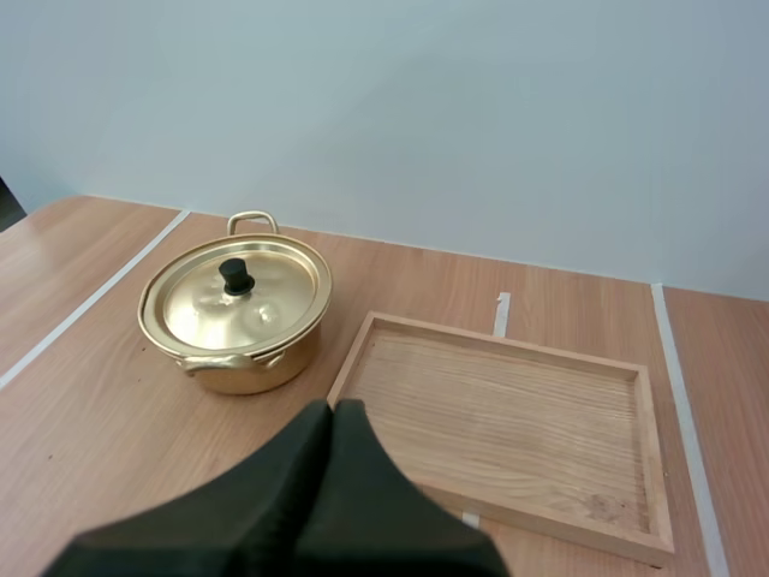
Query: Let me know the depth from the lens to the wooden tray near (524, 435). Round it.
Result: That's 38 cm.
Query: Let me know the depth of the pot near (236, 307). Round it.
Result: That's 40 cm.
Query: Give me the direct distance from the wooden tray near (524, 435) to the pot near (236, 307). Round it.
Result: I'd say 27 cm.
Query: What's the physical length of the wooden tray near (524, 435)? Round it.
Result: Looks like 26 cm.
